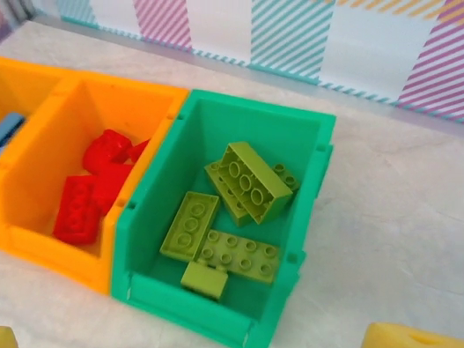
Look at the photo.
> To stop the lime green brick near x=182, y=244 from being pushed sideways into the blue brick near x=0, y=136, which side of the lime green brick near x=182, y=244 should a stopper go on, left or right, as the camera sees it?
left
> In a mirror-image copy of this photo, is the lime green brick near x=182, y=244 to the right or left of the blue brick near x=0, y=136?
left
